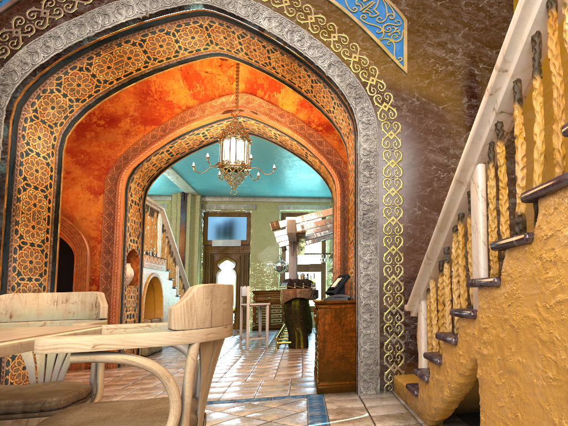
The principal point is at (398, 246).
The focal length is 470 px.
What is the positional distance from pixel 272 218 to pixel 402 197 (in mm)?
11291

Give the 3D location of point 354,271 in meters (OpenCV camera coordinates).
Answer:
(-0.52, 0.30, 5.66)

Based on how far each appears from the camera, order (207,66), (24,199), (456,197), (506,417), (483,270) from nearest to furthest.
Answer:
(506,417) < (483,270) < (456,197) < (24,199) < (207,66)

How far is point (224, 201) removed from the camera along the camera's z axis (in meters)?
15.8

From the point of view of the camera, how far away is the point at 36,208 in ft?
17.6

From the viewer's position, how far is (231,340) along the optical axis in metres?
11.9

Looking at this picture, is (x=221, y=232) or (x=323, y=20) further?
(x=221, y=232)

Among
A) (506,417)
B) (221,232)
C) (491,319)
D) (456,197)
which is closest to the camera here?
(506,417)

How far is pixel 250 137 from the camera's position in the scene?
994 centimetres

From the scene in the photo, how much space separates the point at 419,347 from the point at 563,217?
2791 mm

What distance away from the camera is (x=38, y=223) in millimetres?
5413

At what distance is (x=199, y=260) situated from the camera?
15339 mm

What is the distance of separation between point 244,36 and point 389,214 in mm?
2836

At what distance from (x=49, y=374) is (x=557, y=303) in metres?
2.80

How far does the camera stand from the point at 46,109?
17.7 ft

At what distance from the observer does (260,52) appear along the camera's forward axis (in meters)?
6.00

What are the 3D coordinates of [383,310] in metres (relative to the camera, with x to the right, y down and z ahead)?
(-0.15, 0.74, 5.44)

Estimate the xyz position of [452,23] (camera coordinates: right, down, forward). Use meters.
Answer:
(0.65, -2.82, 5.96)

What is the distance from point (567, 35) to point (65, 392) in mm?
2875

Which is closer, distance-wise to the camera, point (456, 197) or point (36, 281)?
point (456, 197)

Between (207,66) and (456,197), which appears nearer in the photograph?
(456,197)

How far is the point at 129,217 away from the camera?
824cm

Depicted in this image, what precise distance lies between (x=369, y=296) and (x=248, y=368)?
3.11 m
